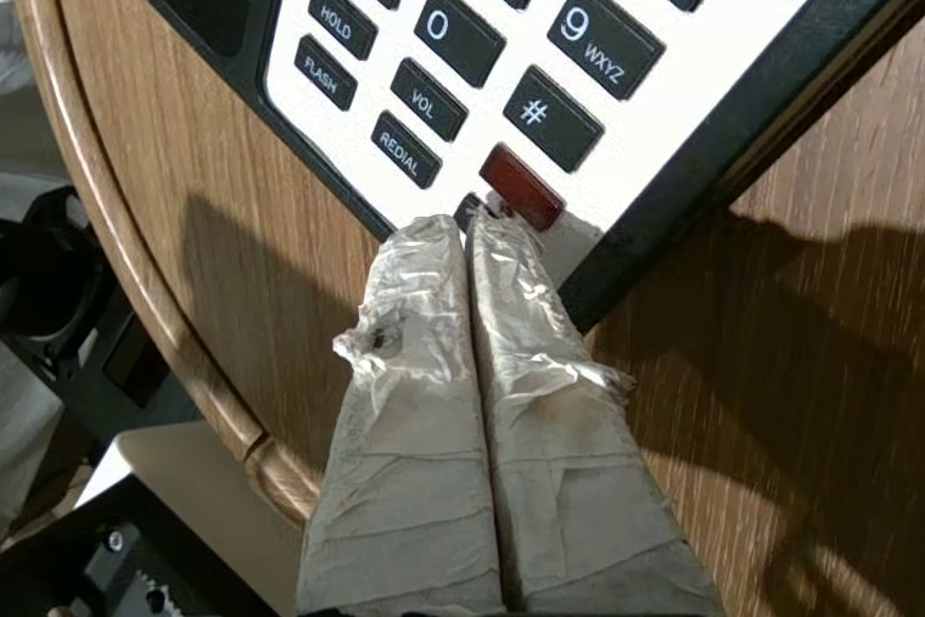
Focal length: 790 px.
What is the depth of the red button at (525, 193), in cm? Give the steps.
True size ≈ 1.5 cm
Edges: (488, 157), (554, 221)
Apparent size = √((554 - 488)² + (221 - 157)²) = 92 px
Distance = focal length · true size / apparent size = 790 · 1.5 / 92 = 12.9 cm
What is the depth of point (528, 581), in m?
0.073
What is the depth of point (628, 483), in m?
0.081
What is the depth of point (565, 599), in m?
0.072
